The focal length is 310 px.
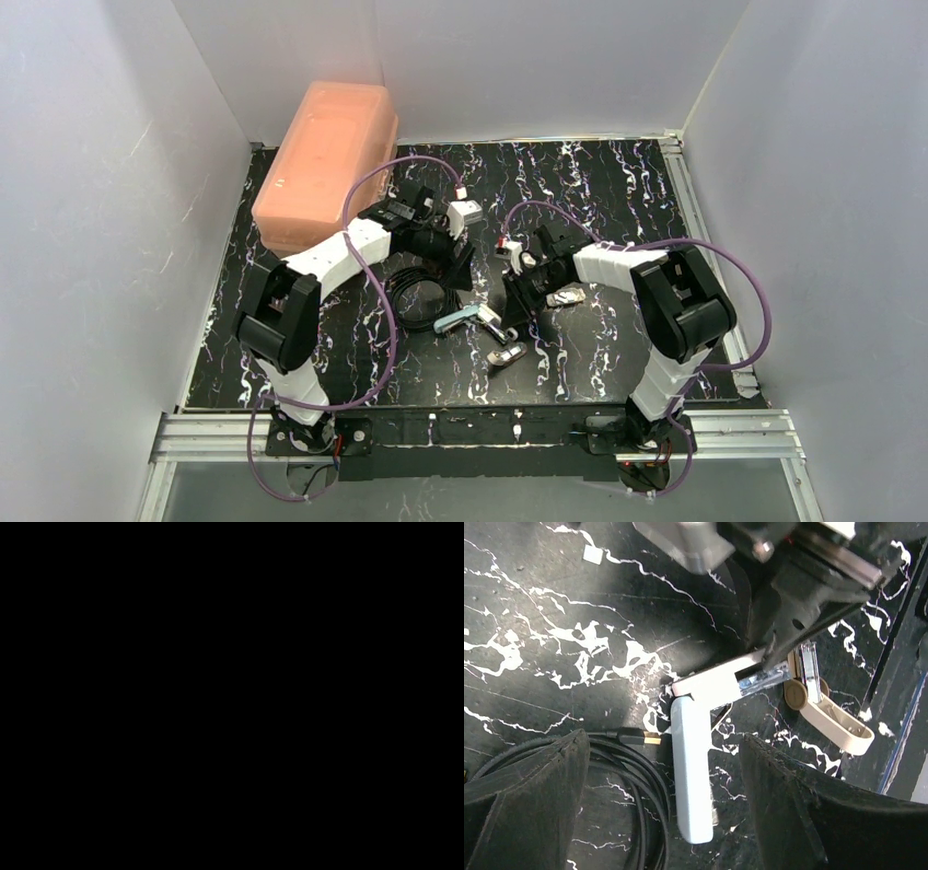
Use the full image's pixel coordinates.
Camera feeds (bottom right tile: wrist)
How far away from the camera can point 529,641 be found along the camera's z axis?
0.195 metres

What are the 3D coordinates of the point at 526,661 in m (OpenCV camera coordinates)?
(-0.111, -0.022, 0.195)

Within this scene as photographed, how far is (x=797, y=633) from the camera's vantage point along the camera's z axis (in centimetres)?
18.5

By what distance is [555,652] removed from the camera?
0.202 metres

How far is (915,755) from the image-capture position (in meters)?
0.389

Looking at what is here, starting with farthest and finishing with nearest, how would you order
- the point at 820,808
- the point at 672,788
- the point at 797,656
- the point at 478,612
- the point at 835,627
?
the point at 835,627 → the point at 797,656 → the point at 672,788 → the point at 478,612 → the point at 820,808

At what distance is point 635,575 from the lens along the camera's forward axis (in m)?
0.223

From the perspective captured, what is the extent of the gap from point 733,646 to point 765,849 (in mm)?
180

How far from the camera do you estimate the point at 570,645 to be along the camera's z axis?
0.678ft

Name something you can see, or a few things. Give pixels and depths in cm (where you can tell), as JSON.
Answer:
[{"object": "small white block", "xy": [592, 555], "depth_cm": 20.7}, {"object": "coiled black cable", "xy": [635, 775]}]

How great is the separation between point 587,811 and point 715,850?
121mm

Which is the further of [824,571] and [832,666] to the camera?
[832,666]

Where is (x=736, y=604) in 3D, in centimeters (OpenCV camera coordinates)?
(3.2, -7.5, 26.2)

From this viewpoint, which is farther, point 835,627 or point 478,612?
point 835,627

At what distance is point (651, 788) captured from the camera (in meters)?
0.220

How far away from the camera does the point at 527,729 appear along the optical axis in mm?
199

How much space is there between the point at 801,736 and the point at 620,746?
0.582ft

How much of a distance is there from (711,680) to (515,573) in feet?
0.478
